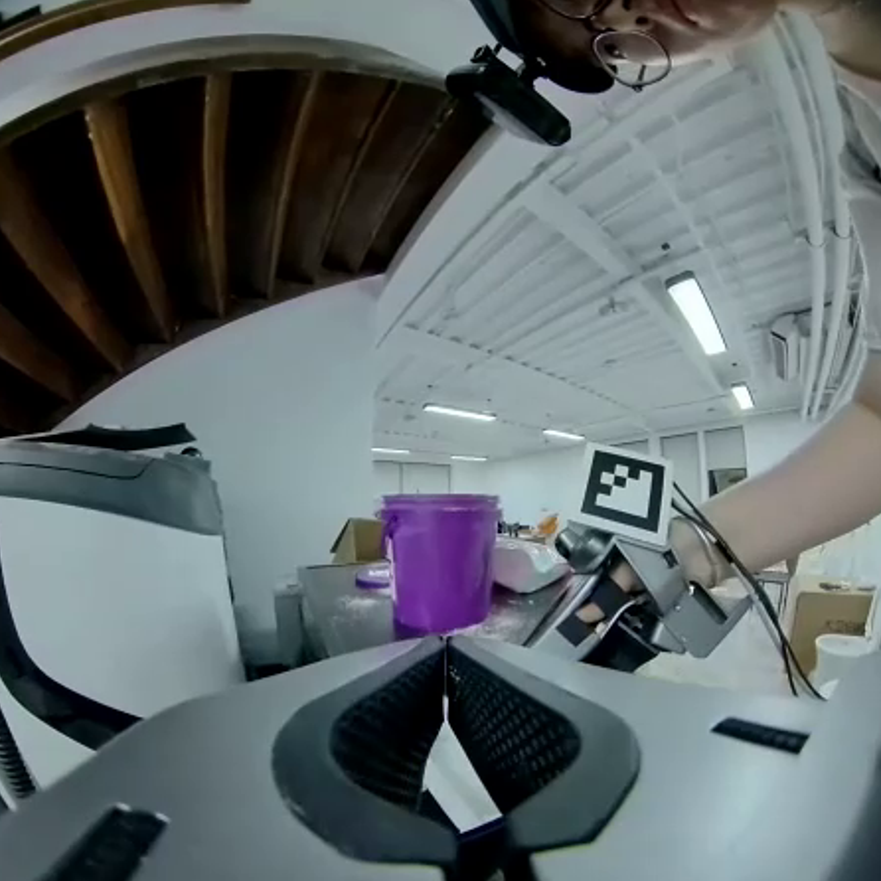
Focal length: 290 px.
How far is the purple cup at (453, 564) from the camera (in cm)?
36.7
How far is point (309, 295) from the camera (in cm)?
152.0
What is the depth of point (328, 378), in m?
1.672
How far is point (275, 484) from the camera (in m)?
1.515
